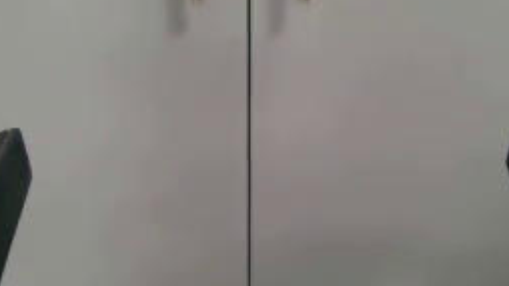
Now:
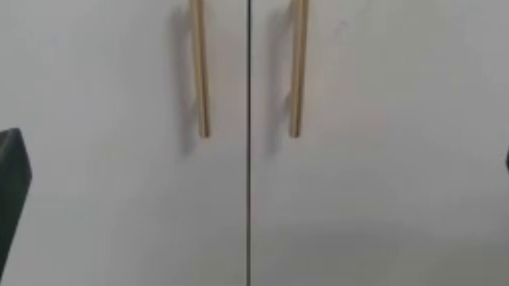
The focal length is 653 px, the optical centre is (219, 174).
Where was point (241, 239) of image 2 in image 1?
[241, 147]
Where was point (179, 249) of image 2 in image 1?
[170, 160]
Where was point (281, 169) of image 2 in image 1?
[287, 53]
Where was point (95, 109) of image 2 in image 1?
out of view
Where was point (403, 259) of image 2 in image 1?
[426, 174]
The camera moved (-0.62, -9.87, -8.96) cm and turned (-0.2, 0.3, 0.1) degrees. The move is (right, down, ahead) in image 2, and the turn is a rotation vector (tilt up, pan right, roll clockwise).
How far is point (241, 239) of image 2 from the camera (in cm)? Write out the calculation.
Same point in image 1: (241, 147)
Lens distortion: small
With the camera's turn undone = (241, 147) rotated by (0.2, -0.3, -0.1) degrees = (238, 145)
Shift in y = 145 − 239 = -94 px
Pixels from centre = 145 − 174 = -29 px
Depth = (focal length × move down − pixels from centre × move ahead) ÷ shift = (653 × (-9.87) − (-29) × (-8.96)) ÷ (-94) = (-6445.11 − 259.84) ÷ (-94) = -6704.95 ÷ (-94) = 71.3 cm
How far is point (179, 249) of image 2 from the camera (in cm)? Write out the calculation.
Same point in image 1: (170, 160)
Lens distortion: small
With the camera's turn undone = (170, 160) rotated by (0.2, -0.3, -0.1) degrees = (167, 158)
Shift in y = 158 − 249 = -91 px
Pixels from centre = 158 − 174 = -16 px
Depth = (focal length × move down − pixels from centre × move ahead) ÷ shift = (653 × (-9.87) − (-16) × (-8.96)) ÷ (-91) = (-6445.11 − 143.36) ÷ (-91) = -6588.47 ÷ (-91) = 72.4 cm
